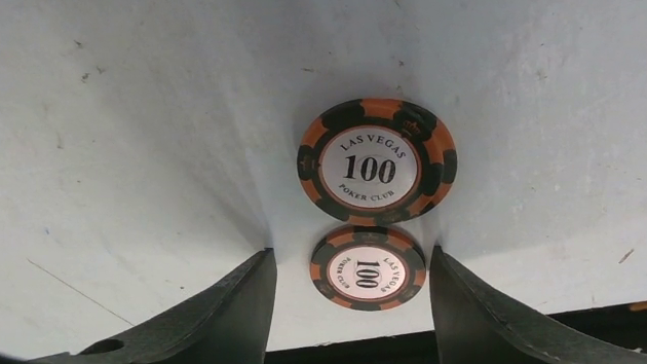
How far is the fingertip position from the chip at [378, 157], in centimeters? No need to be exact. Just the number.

4

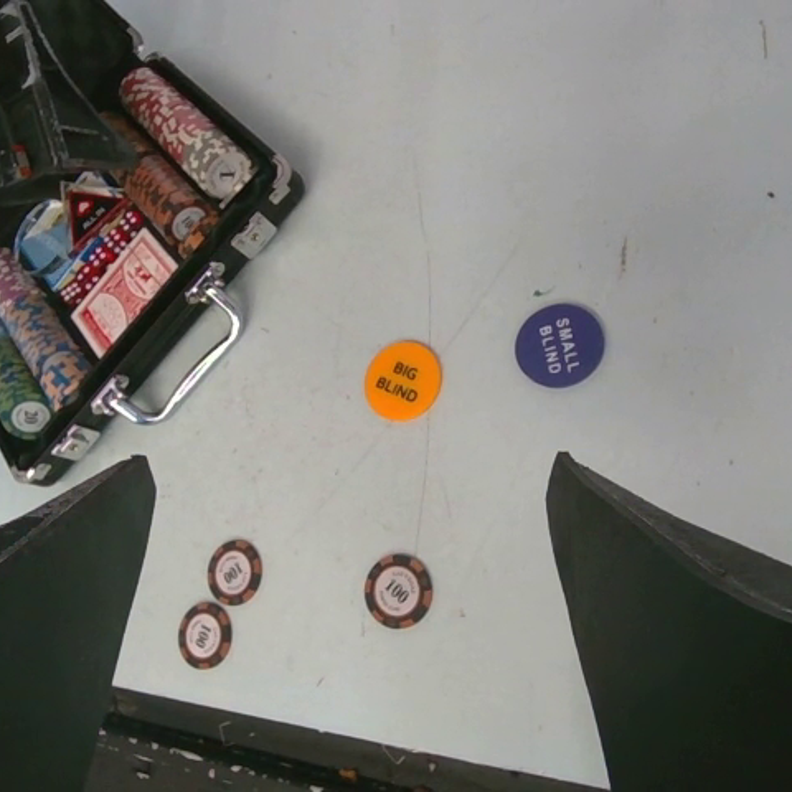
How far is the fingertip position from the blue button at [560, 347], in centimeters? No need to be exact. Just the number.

27

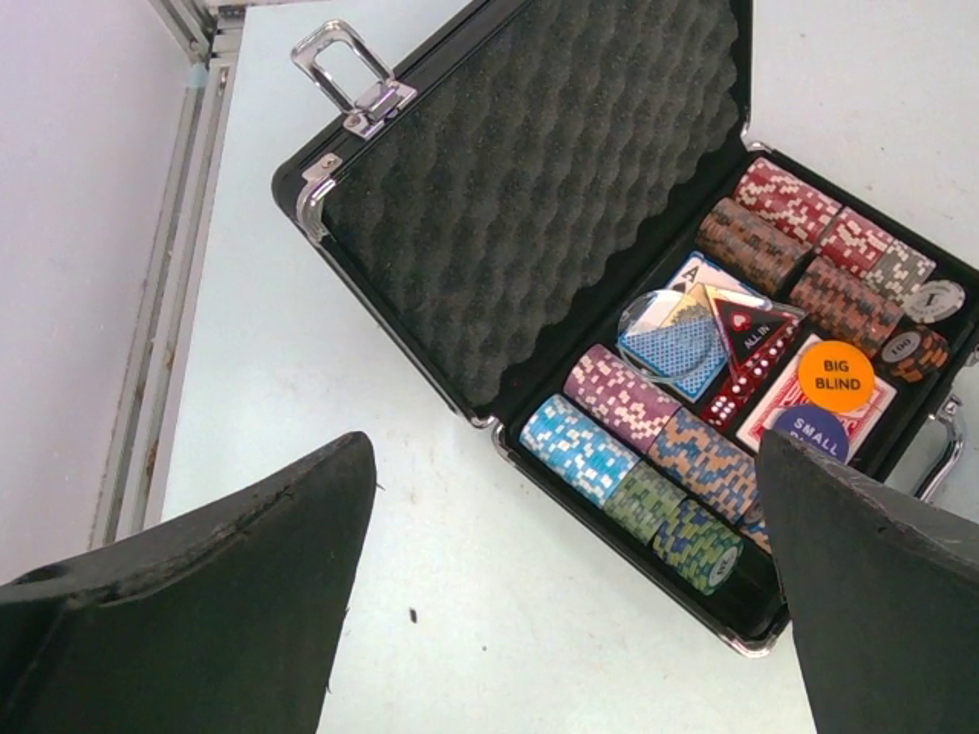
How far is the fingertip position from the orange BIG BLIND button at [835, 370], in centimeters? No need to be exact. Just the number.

33

